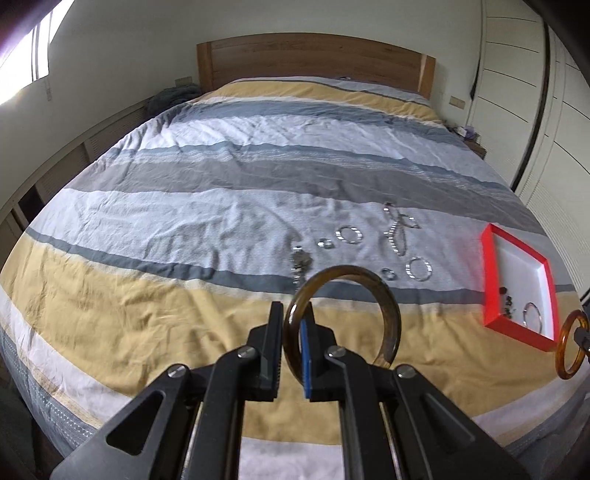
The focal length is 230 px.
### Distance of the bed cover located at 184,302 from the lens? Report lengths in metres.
Approximately 0.252 metres.

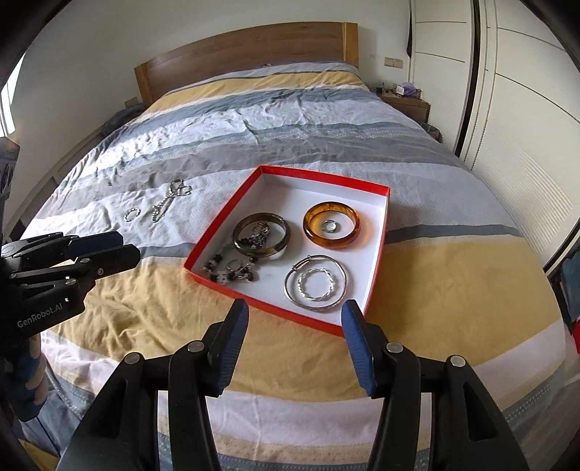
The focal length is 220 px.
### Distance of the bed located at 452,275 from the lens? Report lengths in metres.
Approximately 0.225 metres.

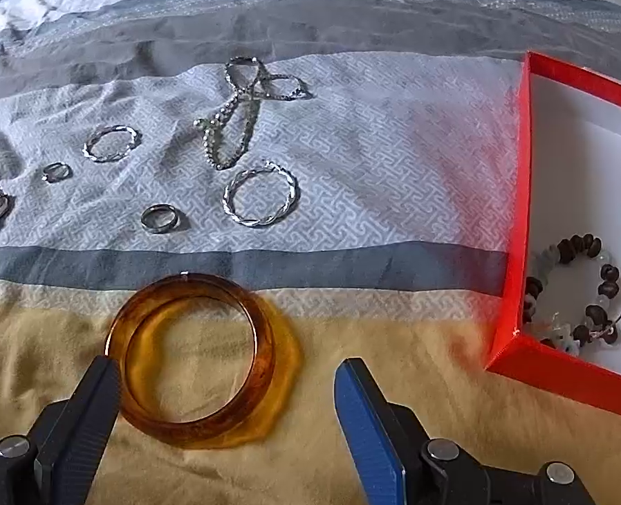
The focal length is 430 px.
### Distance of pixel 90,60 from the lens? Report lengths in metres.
Approximately 0.342 metres.

